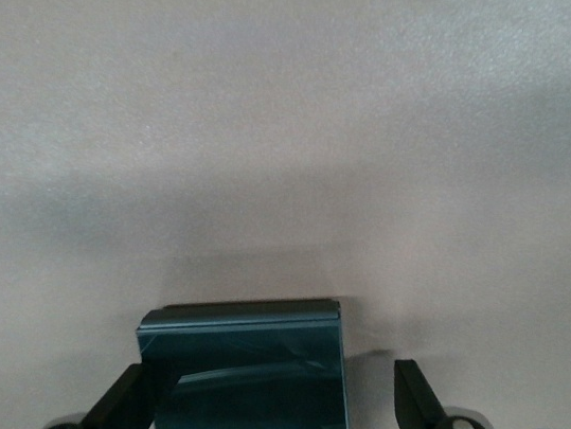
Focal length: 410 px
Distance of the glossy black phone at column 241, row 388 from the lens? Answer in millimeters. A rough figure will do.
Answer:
roughly 142 mm
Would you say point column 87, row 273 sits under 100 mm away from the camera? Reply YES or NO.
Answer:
NO
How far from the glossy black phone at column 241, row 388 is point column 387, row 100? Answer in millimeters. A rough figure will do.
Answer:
roughly 110 mm
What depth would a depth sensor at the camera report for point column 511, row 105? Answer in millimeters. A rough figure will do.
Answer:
roughly 130 mm
